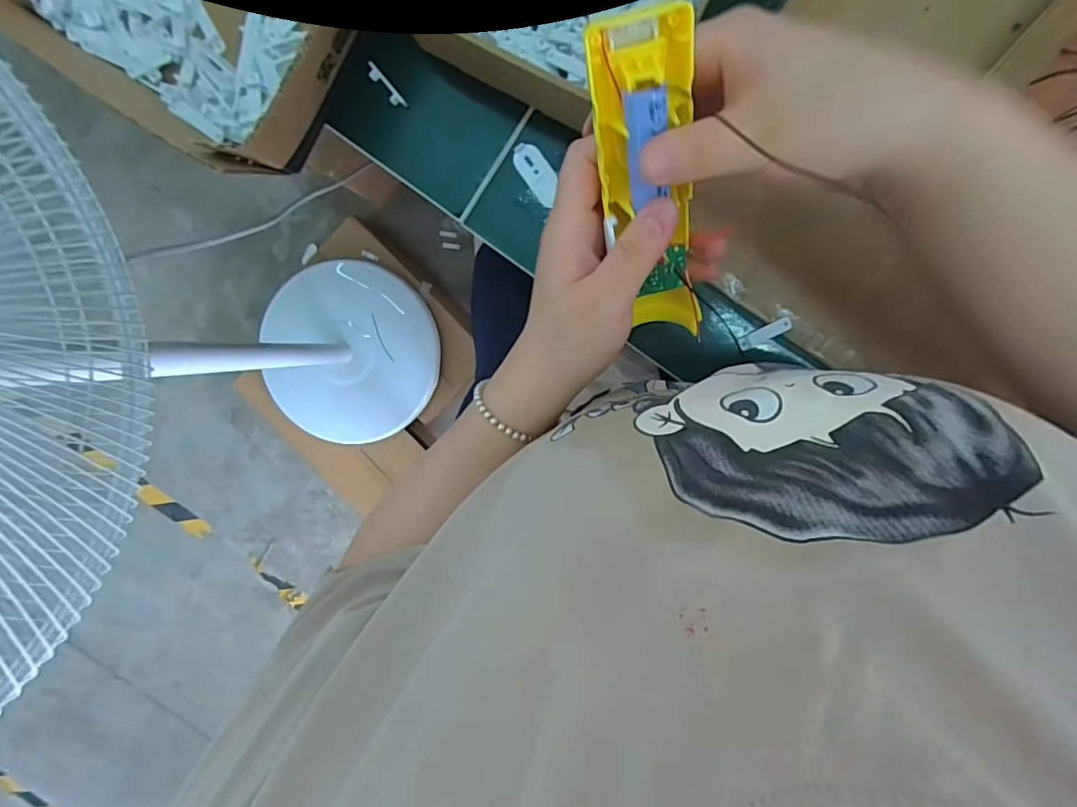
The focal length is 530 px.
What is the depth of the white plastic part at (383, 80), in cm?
37.0
